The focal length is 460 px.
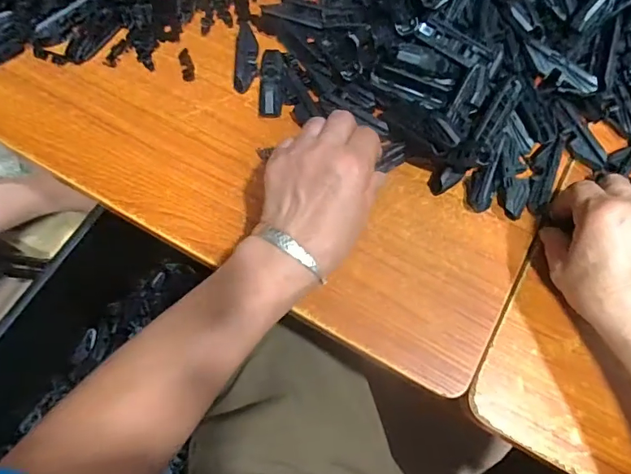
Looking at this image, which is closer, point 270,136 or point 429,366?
point 429,366

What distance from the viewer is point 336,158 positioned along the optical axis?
31.5 centimetres

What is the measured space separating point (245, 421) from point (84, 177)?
0.269 metres

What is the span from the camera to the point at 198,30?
0.482 metres

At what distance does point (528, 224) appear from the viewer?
391 millimetres

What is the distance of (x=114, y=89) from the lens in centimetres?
46.3

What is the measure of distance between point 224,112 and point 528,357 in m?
0.347

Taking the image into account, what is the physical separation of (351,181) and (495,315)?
0.546 ft

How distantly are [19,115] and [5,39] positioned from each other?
0.089 metres

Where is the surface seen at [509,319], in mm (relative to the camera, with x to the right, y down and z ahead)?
(157, 67, 365)

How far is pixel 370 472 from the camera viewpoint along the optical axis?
0.437m

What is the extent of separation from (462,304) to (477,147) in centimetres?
13.1

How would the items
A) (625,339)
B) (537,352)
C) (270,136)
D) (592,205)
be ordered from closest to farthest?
1. (625,339)
2. (592,205)
3. (537,352)
4. (270,136)

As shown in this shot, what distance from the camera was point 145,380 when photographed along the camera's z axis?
286mm

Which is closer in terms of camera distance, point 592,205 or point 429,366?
point 592,205

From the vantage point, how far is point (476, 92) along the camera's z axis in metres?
0.391

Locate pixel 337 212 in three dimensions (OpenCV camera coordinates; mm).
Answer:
(16, -17, 318)

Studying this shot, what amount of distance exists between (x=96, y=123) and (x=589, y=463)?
50.9 centimetres

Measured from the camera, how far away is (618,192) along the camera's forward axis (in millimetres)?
316

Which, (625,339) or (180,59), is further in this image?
(180,59)

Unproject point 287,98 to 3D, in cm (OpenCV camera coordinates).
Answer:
(-2.7, -13.3, 44.3)

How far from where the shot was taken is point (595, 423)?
0.338 m

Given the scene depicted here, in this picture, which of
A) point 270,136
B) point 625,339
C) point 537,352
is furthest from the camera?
point 270,136
